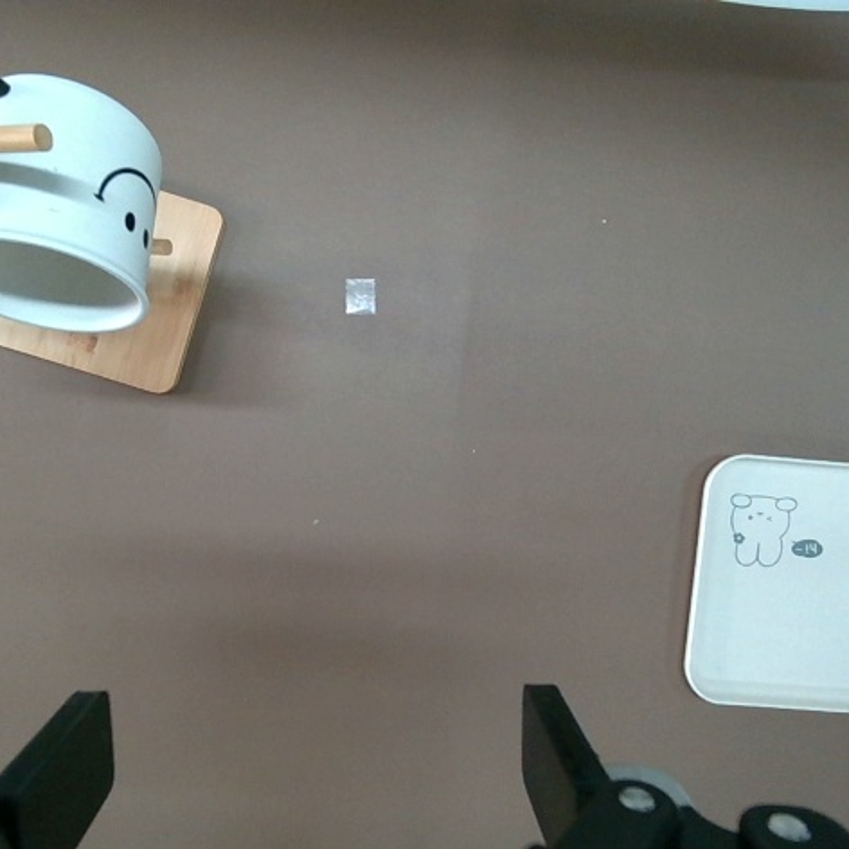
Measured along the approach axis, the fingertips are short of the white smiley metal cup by 0.13 metres.
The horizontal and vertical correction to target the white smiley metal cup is 0.12 metres left and 0.13 metres up.
